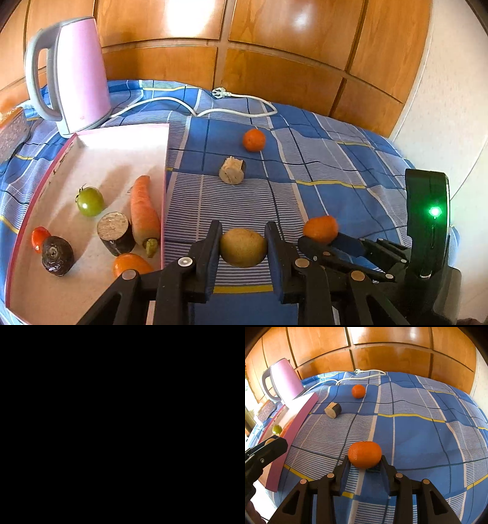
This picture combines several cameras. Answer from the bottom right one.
Check whether the point at (x=296, y=379) lies at a greater depth than the point at (x=412, y=434).
Yes.
Who is nearer to the camera, the point at (x=418, y=493) or the point at (x=401, y=469)?
The point at (x=418, y=493).
What's the depth of the point at (x=379, y=500) in this frame in cm?
About 8.9 cm.
Which is farther from the spot the photo was taken from, the orange mandarin near (x=364, y=454) or the point at (x=306, y=423)?
The point at (x=306, y=423).
30 cm — is the point at (x=325, y=437) closer than that to the camera?
Yes.
how far apart the point at (x=412, y=434) and the orange mandarin near (x=364, y=454)
In cm, please.
About 9.8 cm.
